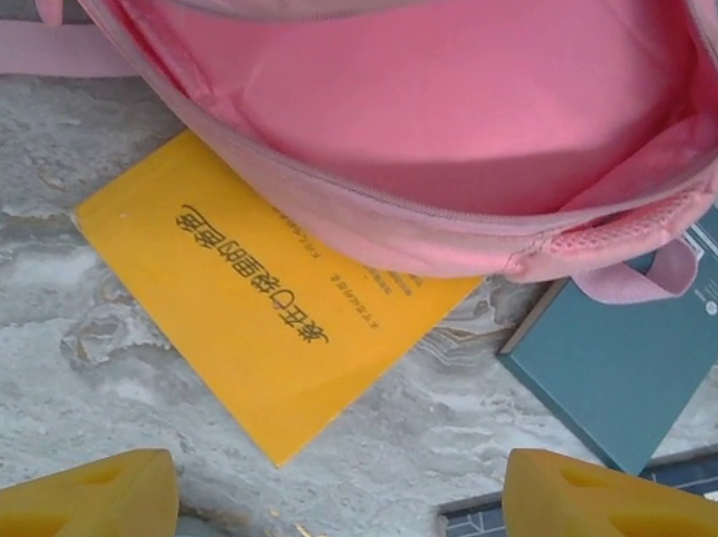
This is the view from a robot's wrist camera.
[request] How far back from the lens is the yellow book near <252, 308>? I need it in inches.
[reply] 9.9 in
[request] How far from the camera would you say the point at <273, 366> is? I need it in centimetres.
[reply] 25.0 cm
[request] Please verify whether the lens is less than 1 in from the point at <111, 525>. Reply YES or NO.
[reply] NO
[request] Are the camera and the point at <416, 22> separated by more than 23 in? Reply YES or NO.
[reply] NO
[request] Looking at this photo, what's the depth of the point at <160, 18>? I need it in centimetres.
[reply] 22.5 cm
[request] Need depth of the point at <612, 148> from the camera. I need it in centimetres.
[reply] 25.6 cm
